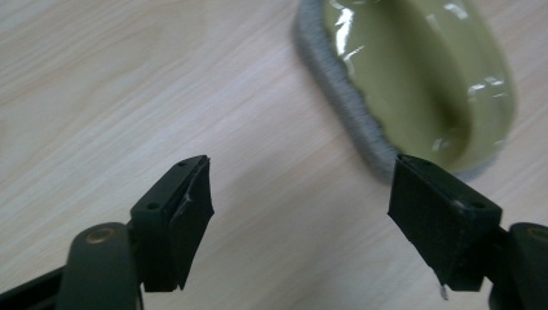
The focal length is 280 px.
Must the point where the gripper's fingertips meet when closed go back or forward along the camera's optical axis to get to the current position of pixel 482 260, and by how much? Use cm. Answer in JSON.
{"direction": "back", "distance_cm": 4.5}

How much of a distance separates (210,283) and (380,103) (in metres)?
0.13

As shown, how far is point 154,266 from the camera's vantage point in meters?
0.07

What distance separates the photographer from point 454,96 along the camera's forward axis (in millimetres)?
121

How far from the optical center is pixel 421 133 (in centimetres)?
13.4

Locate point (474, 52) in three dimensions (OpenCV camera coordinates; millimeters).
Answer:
(84, -43, 117)

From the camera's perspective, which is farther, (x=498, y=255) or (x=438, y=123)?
(x=438, y=123)

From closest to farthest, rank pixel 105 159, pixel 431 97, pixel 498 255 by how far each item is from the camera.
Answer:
pixel 498 255, pixel 431 97, pixel 105 159

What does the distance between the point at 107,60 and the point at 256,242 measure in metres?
0.13

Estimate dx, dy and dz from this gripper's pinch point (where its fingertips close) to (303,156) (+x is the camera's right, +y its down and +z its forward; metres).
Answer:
(0.007, -0.006, 0.046)

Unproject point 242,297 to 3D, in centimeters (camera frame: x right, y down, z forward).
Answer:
(-1.8, 7.9, 15.4)

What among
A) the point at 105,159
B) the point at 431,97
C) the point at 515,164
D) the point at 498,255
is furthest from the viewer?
the point at 515,164

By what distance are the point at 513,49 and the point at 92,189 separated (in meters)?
0.26

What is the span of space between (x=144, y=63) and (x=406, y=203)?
14.6cm

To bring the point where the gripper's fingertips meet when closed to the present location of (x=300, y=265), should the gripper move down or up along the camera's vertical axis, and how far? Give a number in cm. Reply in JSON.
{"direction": "down", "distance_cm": 5.5}

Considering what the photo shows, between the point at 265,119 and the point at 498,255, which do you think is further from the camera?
the point at 265,119

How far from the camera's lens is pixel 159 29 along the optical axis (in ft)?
0.51

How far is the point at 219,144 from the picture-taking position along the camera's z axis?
156 millimetres

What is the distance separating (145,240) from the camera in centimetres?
6.7

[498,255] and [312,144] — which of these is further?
[312,144]

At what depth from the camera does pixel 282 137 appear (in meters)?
0.16

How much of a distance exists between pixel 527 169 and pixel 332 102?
130 mm

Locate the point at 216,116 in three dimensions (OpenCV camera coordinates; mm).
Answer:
(-32, -21, 156)

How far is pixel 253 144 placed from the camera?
6.20 inches

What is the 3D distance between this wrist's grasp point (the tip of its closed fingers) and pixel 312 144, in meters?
0.05

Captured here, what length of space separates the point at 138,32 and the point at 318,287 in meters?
0.17

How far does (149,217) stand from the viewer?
0.07 metres
